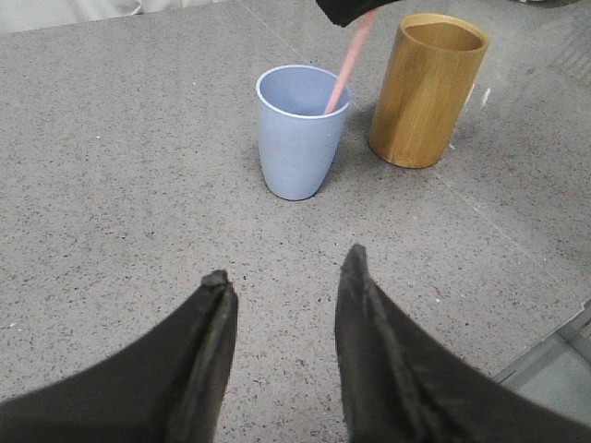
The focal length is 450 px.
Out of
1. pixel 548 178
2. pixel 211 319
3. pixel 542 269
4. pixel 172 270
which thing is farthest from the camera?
pixel 548 178

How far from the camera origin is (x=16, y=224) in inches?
14.97

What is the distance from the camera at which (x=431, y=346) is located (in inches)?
3.24

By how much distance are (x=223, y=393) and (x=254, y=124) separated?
418mm

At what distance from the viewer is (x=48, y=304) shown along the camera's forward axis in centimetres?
33.3

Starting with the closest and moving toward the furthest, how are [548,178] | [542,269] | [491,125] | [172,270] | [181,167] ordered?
[172,270] < [542,269] < [181,167] < [548,178] < [491,125]

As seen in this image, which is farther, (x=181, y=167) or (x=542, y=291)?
(x=181, y=167)

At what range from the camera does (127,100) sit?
51.6 centimetres

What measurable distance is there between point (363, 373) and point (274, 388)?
0.752 feet

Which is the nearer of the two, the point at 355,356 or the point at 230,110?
the point at 355,356

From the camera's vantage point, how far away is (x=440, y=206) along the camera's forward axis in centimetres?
44.3

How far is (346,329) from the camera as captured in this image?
113 millimetres

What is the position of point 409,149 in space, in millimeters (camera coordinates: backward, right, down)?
(-460, 115, -52)

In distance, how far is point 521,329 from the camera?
0.355 meters

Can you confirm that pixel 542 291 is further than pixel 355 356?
Yes

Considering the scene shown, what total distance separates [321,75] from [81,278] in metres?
0.256

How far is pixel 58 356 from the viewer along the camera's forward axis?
30.7cm

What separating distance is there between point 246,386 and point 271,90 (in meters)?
0.237

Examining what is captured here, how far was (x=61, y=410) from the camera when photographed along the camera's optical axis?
0.061 m

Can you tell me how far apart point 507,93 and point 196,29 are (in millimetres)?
438

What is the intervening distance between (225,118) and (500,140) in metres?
0.319

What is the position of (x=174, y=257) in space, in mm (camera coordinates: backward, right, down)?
(-372, -100, 46)

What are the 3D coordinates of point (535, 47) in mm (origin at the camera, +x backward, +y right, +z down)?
(-713, 373, -240)
